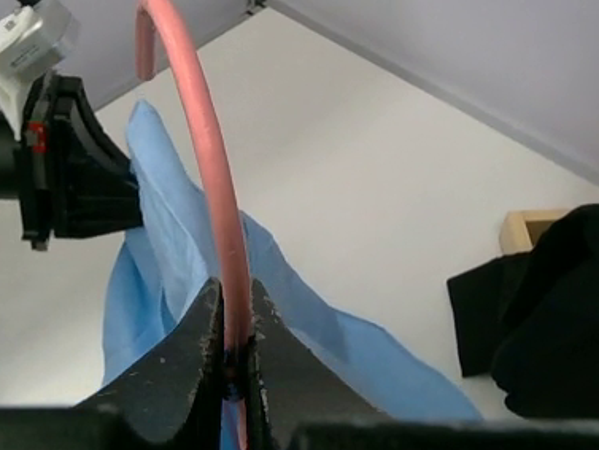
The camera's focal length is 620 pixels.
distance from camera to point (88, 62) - 939 mm
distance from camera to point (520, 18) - 766 mm
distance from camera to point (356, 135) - 868 mm
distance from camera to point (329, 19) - 1020 mm
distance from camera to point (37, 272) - 743 mm
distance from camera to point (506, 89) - 848 mm
